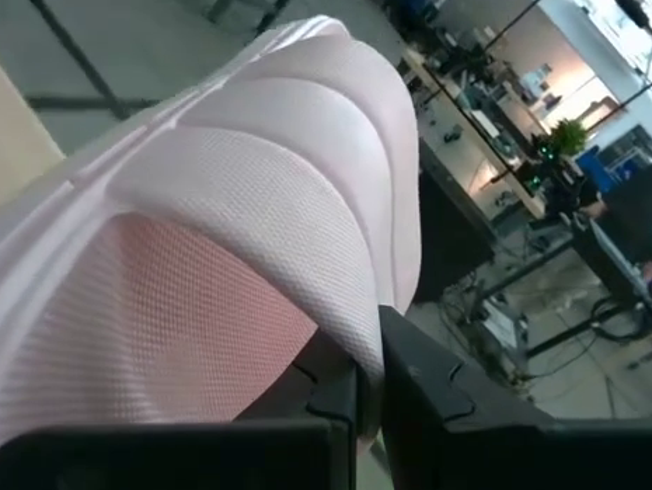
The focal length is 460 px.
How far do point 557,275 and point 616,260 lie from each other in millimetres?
651

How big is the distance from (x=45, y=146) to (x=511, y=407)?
1.533ft

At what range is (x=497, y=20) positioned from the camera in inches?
167.09

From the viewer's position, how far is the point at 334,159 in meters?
0.10

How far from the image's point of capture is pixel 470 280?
3.00 metres

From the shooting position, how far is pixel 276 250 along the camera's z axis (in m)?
0.08

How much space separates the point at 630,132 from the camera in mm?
3725

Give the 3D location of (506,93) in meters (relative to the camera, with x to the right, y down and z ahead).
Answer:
(1.710, -1.432, 4.292)

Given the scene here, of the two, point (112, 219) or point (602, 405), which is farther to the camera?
point (602, 405)

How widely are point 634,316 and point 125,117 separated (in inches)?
114.30

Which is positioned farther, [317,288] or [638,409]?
[638,409]

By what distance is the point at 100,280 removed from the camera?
9.6 centimetres

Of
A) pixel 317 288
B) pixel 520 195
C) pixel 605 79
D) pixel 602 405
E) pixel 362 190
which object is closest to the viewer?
pixel 317 288

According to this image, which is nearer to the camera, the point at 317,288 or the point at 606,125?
the point at 317,288

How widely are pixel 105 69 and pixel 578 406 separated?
11.659 feet

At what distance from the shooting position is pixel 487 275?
3.07 metres

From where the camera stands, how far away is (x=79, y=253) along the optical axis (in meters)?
0.09

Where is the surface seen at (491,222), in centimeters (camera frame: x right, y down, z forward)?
(102.3, -13.9, 281.8)

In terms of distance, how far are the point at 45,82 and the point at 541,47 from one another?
400.3cm

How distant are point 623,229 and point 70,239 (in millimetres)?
2913

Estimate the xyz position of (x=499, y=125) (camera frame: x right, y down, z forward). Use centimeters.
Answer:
(109.4, -75.1, 286.2)

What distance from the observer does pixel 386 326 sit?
93mm

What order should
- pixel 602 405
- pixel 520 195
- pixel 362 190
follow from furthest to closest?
pixel 602 405, pixel 520 195, pixel 362 190
